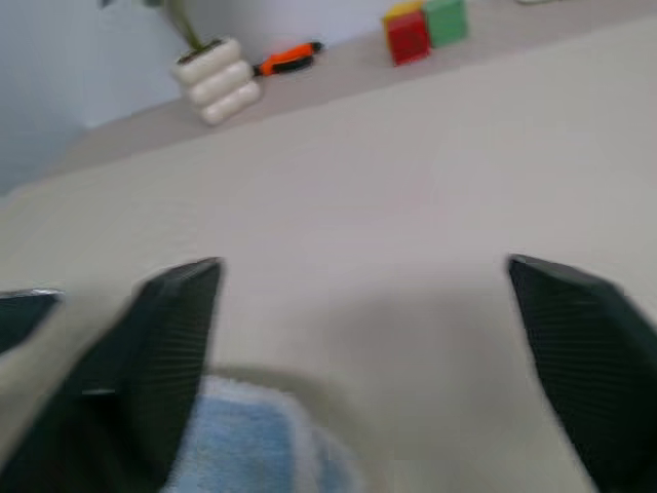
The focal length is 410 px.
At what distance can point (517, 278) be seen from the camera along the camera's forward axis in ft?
0.32

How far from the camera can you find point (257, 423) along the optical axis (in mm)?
163

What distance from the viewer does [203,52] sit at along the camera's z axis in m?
0.50

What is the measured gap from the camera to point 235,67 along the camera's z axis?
0.51m

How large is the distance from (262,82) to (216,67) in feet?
0.31

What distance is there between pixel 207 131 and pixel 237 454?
1.458ft

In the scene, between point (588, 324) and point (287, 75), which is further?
point (287, 75)

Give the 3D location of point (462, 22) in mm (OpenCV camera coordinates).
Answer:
(144, -235, 419)

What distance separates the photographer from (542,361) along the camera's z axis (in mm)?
85

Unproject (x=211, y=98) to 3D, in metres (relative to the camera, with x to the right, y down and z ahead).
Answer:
(-0.140, -0.189, 0.511)

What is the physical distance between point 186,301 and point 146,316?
0.01m

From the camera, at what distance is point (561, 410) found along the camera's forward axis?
0.258 ft

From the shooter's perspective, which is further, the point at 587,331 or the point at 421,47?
the point at 421,47

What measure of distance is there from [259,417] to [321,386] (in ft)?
0.11

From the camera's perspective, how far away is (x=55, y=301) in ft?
0.70

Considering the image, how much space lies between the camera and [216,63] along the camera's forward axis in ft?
1.63

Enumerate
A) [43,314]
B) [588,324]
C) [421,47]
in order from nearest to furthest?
[588,324] < [43,314] < [421,47]

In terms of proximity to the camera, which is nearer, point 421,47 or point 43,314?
point 43,314

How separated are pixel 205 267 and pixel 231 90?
1.581ft

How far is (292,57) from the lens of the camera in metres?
0.58

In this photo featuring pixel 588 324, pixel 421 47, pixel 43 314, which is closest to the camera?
pixel 588 324

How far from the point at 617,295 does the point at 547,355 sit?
0.065ft

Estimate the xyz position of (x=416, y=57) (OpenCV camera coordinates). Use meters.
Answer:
(0.099, -0.204, 0.432)
